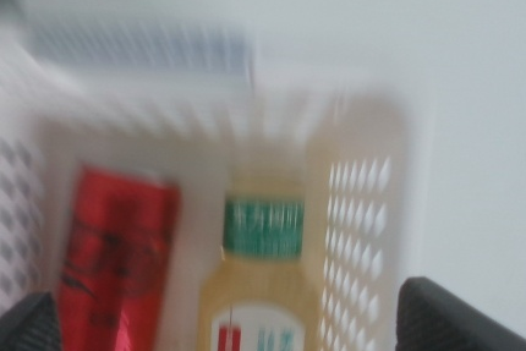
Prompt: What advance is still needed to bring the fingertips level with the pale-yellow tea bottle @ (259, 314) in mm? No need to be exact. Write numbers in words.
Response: one hundred nine millimetres

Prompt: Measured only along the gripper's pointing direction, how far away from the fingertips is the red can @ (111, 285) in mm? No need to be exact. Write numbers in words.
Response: one hundred twenty-seven millimetres

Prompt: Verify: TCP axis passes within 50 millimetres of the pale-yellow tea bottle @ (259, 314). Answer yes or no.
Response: no

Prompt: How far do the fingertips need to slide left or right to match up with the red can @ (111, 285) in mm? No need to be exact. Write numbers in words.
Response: fifty-four millimetres left

